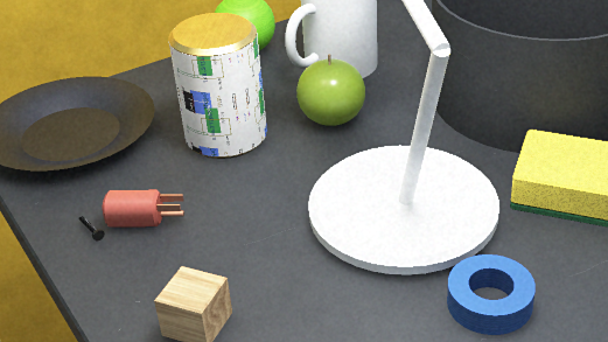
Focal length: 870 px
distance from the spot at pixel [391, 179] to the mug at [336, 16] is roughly 0.200 m
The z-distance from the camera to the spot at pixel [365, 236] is 0.655 m.
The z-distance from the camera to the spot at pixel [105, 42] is 1.252 m.
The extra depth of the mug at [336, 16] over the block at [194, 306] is 0.248 m.
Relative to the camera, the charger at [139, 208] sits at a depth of 0.692 m.
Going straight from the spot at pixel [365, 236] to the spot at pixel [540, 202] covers 0.146 m.
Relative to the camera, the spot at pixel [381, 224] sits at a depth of 0.664 m.
